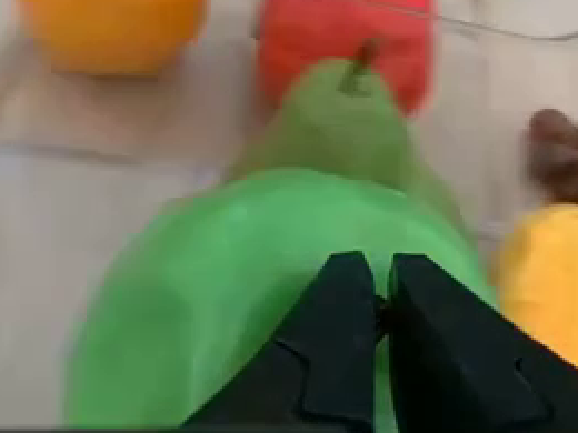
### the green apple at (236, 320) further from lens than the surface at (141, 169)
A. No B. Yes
A

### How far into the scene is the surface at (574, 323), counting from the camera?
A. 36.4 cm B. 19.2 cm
B

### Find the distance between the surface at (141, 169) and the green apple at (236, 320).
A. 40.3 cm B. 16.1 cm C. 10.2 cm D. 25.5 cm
B

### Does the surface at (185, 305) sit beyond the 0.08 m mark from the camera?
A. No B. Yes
B

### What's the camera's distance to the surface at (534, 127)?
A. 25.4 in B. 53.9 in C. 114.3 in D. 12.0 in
D

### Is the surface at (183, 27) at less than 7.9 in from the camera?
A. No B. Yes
A

